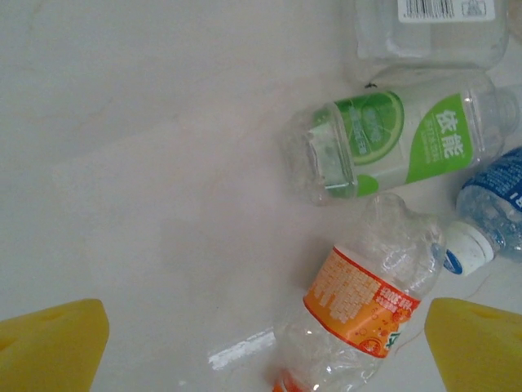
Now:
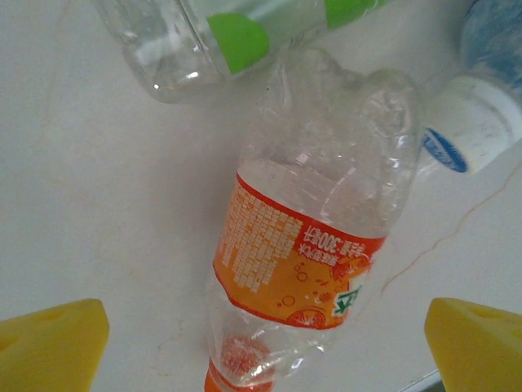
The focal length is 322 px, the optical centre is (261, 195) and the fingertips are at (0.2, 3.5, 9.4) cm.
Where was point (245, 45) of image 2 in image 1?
[367, 187]
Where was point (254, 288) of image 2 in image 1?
[344, 321]
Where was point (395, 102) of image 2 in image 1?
[436, 231]
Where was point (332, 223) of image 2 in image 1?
[396, 287]
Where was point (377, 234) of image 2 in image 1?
[418, 298]
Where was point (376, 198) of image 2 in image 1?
[421, 277]
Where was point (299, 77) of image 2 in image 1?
[387, 207]
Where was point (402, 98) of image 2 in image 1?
[439, 229]
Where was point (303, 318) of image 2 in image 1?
[368, 345]
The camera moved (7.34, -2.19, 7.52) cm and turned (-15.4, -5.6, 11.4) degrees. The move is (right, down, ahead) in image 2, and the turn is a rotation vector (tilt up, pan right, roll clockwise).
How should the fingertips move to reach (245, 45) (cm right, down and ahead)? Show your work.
Match in image 1: (367, 187)
Lens distortion: small
Corrected for the turn = (367, 187) rotated by (15.4, 5.6, -11.4) degrees = (397, 69)
Disparity in x = 397 - 245 = 152 px
Pixels from centre = 397 - 261 = 136 px
Depth = (focal length * move right - pixels from centre * move ahead) / disparity = (322 * 7.34 - 136 * 7.52) / 152 = (2363.48 - 1022.72) / 152 = 1340.76 / 152 = 8.8 cm
Right of the camera = (x - centre x) * depth / focal length = (245 - 261) * 8.8 / 322 = -0.4 cm
Down from the camera = (y - centre y) * depth / focal length = (45 - 195) * 8.8 / 322 = -4.1 cm
Offset = (right, down, depth) - fingertips = (-0.4, -4.1, 8.8) - (0.2, 3.5, 9.4) = (-0.6, -7.6, -0.6) cm
Between the fingers? no
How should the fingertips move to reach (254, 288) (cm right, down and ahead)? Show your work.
Match in image 1: (344, 321)
Lens distortion: small
Corrected for the turn = (344, 321) rotated by (15.4, 5.6, -11.4) degrees = (387, 211)
Disparity in x = 387 - 254 = 133 px
Pixels from centre = 387 - 261 = 126 px
Depth = (focal length * move right - pixels from centre * move ahead) / disparity = (322 * 7.34 - 126 * 7.52) / 133 = (2363.48 - 947.52) / 133 = 1415.96 / 133 = 10.6 cm
Right of the camera = (x - centre x) * depth / focal length = (254 - 261) * 10.6 / 322 = -0.2 cm
Down from the camera = (y - centre y) * depth / focal length = (288 - 195) * 10.6 / 322 = 3.1 cm
Offset = (right, down, depth) - fingertips = (-0.2, 3.1, 10.6) - (0.2, 3.5, 9.4) = (-0.4, -0.4, 1.2) cm
Between the fingers? maybe
